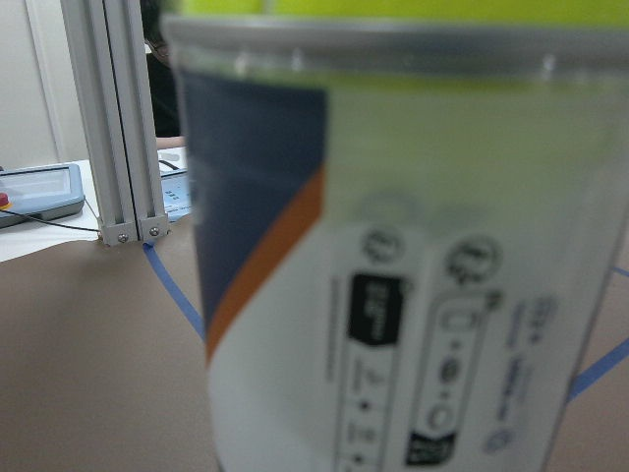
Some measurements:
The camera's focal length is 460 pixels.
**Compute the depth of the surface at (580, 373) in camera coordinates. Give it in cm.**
about 33.1cm

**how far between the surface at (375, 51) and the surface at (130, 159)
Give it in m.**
about 0.391m

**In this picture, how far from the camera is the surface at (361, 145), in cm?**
about 12.0cm

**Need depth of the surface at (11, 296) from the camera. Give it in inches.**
about 15.7in

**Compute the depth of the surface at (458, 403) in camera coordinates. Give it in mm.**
about 139mm

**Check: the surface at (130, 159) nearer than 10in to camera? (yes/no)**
no

